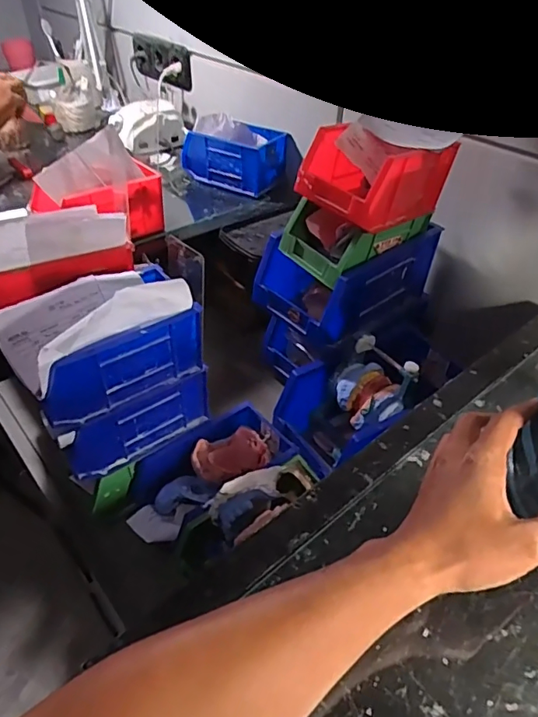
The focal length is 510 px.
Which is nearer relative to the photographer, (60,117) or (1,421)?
(1,421)

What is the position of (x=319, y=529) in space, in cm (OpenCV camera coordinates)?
(3.9, 13.4, 40.1)

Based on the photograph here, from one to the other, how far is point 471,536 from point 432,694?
10.3 cm

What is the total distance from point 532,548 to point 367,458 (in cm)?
16.6

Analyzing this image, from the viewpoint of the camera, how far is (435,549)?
0.311 meters

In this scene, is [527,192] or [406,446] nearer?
[406,446]

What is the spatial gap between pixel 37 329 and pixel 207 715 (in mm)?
369

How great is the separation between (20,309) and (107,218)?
0.472ft

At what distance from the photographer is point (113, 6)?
1.098m

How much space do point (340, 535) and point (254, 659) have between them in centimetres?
14.2

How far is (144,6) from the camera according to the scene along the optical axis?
42.70 inches

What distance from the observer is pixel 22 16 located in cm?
144.7

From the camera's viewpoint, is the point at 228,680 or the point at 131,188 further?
the point at 131,188

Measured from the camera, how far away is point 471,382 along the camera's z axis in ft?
1.731

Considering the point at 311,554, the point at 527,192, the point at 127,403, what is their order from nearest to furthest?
the point at 311,554, the point at 127,403, the point at 527,192

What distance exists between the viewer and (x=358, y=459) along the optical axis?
44.9 centimetres

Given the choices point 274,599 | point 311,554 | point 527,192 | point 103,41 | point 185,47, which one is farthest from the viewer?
point 103,41

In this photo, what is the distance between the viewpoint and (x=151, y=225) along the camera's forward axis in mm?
768

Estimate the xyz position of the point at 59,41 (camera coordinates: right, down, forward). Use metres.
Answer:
(-0.460, -0.696, 1.120)

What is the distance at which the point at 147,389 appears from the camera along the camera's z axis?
20.83 inches

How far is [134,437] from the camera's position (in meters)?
0.555

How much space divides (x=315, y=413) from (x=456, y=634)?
1.204 ft

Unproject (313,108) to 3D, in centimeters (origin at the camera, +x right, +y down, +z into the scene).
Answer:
(9.7, -54.5, 111.1)
